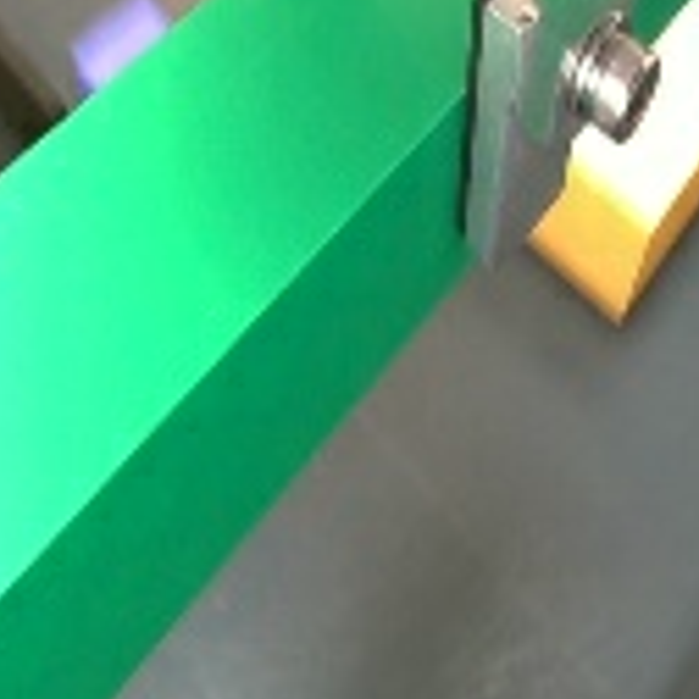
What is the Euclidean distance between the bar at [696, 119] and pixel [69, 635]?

The real-world distance between the bar at [696, 119] and pixel [69, 635] is approximately 0.296 m.

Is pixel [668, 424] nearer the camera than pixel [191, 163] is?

No.

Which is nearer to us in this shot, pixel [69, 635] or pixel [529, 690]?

Out of pixel [69, 635] and pixel [529, 690], closest to the camera is pixel [69, 635].

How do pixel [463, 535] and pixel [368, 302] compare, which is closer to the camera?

Comparing pixel [463, 535] with pixel [368, 302], the nearer to the camera is pixel [368, 302].

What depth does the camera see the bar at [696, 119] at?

The bar at [696, 119] sits 0.327 m from the camera.

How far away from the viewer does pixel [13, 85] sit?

The depth of pixel [13, 85] is 0.363 m.

